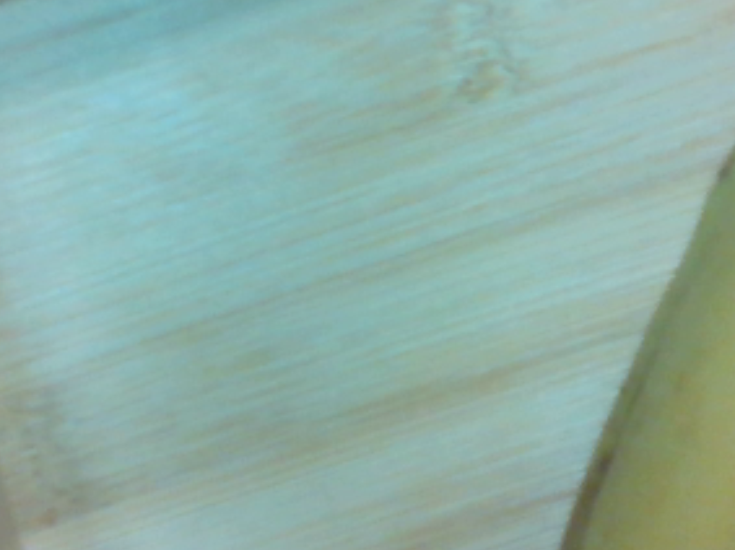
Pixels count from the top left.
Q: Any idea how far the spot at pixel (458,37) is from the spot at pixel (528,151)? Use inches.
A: 0.7in.
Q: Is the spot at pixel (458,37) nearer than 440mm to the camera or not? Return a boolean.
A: True
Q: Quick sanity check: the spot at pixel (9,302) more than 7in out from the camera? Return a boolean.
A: True
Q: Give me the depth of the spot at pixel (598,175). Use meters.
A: 0.221m.
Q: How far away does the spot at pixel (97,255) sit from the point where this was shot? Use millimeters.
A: 216mm.
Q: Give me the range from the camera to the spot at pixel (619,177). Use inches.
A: 8.7in.
